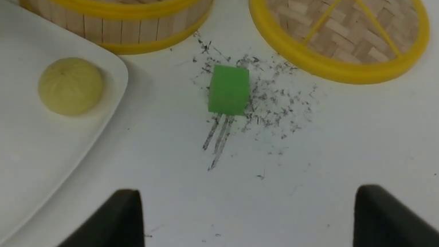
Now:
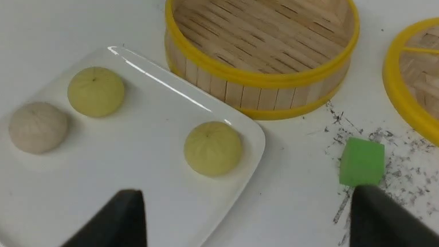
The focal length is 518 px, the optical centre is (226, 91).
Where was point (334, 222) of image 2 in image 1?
[204, 148]
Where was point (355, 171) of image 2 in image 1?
[222, 98]
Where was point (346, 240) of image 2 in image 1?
[215, 164]
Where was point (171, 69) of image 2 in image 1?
[21, 4]
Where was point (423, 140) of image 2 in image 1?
[286, 63]
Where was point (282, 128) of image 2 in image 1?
[148, 61]
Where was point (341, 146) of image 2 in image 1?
[209, 75]
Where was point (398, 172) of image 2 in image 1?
[263, 96]
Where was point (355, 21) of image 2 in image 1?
out of view
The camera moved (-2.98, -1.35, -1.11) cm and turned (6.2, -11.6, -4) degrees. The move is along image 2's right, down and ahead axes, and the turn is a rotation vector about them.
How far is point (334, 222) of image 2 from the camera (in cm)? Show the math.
Match in image 1: (204, 148)
Lens distortion: small
Without the rotation = (204, 148) rotated by (-6.2, 11.6, 4) degrees = (304, 209)
Shift in x = 304 - 334 = -30 px
Pixels from centre = 304 - 226 = 78 px
Depth = (focal length × move right - pixels from centre × move ahead) / shift = (518 × (-2.98) - 78 × (-1.11)) / (-30) = (-1543.64 - (-86.58)) / (-30) = -1457.06 / (-30) = 48.6 cm
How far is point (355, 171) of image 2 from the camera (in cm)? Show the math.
Match in image 1: (222, 98)
Lens distortion: small
Without the rotation = (222, 98) rotated by (-6.2, 11.6, 4) degrees = (326, 159)
Shift in x = 326 - 355 = -29 px
Pixels from centre = 326 - 226 = 100 px
Depth = (focal length × move right - pixels from centre × move ahead) / shift = (518 × (-2.98) - 100 × (-1.11)) / (-29) = (-1543.64 - (-111)) / (-29) = -1432.64 / (-29) = 49.4 cm
